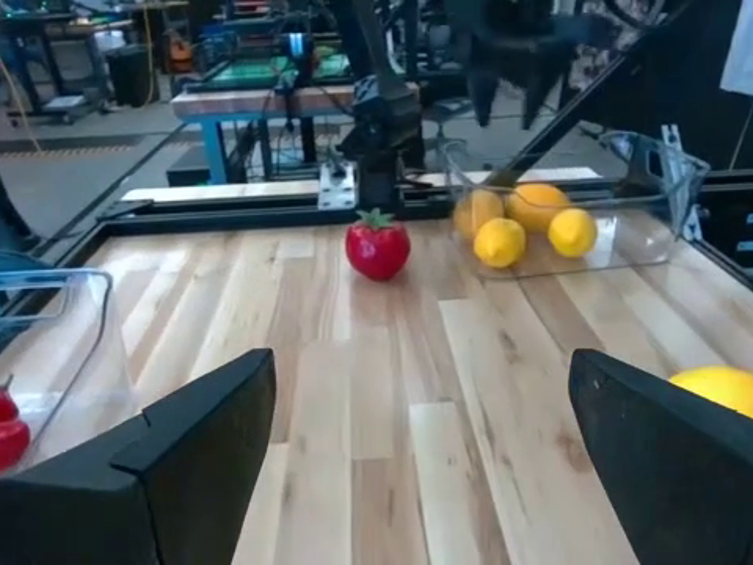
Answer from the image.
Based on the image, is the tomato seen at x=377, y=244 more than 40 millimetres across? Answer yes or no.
yes

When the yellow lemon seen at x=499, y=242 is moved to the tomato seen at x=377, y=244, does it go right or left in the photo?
left

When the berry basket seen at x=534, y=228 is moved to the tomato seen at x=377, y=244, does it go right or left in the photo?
left

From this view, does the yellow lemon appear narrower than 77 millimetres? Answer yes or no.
yes

